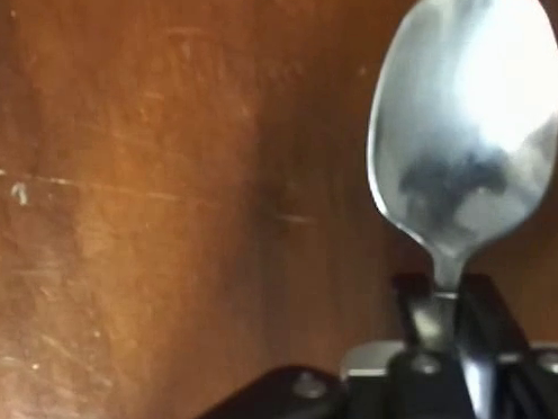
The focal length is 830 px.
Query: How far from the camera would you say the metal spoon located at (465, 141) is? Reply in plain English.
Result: The metal spoon located at (465, 141) appears at a camera distance of 15.2cm.
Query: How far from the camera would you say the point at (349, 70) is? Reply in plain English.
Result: The point at (349, 70) appears at a camera distance of 16.9cm.
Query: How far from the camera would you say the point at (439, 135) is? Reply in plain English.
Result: The point at (439, 135) appears at a camera distance of 15.3cm.
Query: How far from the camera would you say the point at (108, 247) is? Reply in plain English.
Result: The point at (108, 247) appears at a camera distance of 18.4cm.
